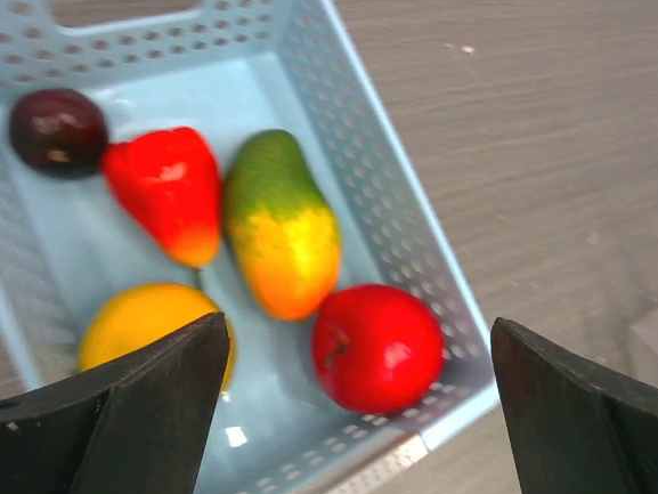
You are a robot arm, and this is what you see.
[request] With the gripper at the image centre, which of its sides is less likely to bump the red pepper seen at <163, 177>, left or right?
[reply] right
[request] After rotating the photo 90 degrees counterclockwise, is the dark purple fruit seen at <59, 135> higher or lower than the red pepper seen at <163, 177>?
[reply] lower
